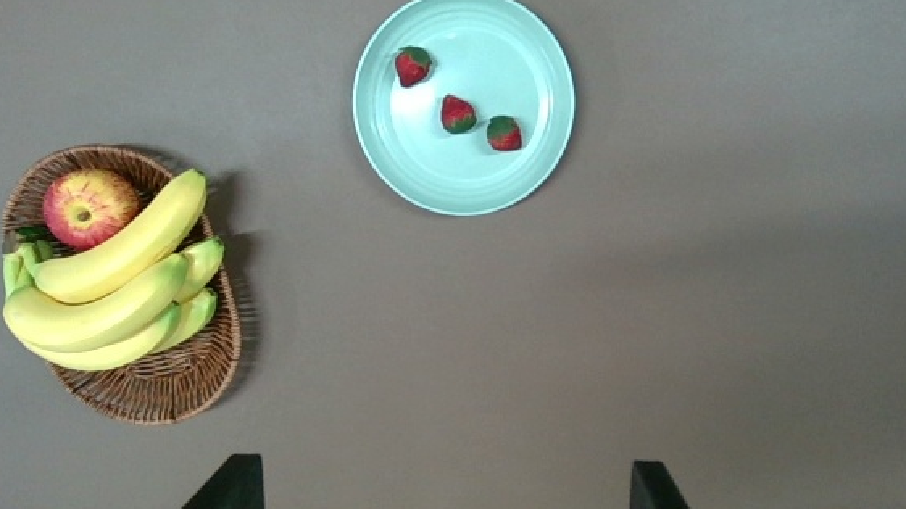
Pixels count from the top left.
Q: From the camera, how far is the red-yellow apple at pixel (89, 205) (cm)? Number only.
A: 54.0
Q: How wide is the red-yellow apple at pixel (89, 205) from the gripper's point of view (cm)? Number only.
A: 7.5
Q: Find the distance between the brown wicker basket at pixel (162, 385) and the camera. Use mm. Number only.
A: 632
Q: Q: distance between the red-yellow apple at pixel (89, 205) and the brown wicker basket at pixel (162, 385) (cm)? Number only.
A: 19.9
